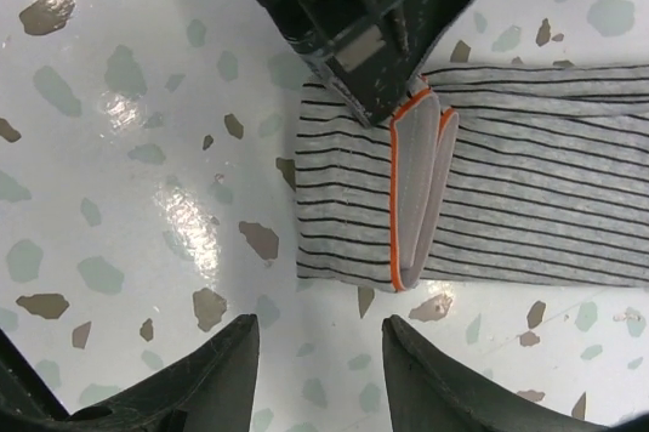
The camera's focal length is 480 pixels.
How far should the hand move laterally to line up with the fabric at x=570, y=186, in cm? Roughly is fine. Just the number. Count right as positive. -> 11
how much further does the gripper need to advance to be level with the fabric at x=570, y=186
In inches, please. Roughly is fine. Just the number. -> 3
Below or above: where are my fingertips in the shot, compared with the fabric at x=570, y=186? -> below
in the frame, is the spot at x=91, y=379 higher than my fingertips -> no
